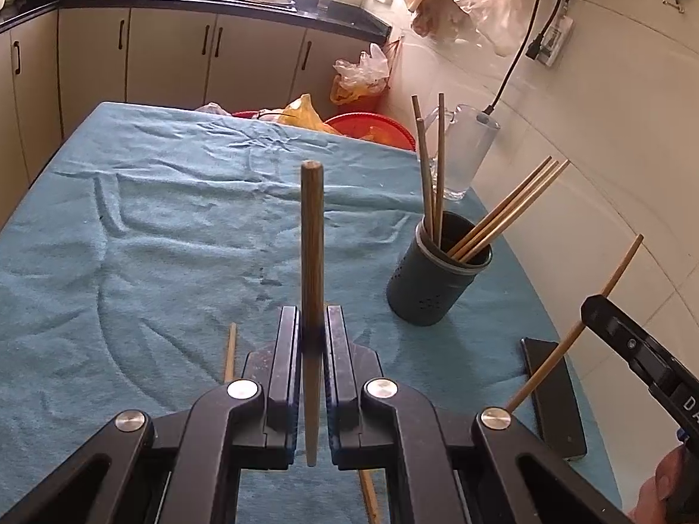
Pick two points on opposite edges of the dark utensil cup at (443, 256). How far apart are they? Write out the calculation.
Physical size ≈ 12.6 cm
Opposite edges: (394, 313), (472, 223)
Apparent size = √((472 − 394)² + (313 − 223)²) = 119 px
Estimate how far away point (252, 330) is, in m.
0.317
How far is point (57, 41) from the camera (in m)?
1.154
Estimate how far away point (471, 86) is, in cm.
83.7
